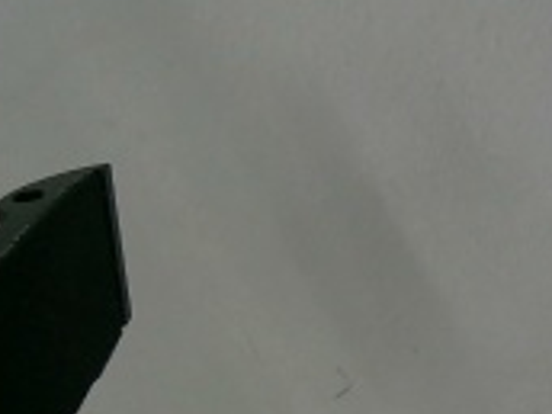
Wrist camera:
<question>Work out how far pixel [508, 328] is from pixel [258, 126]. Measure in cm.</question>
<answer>My estimate is 8.5 cm.</answer>
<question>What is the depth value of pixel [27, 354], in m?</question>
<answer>That's 0.082 m.</answer>
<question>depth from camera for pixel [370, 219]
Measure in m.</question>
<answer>The camera is 0.182 m from pixel [370, 219].</answer>
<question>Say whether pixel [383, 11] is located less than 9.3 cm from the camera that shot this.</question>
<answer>No.</answer>
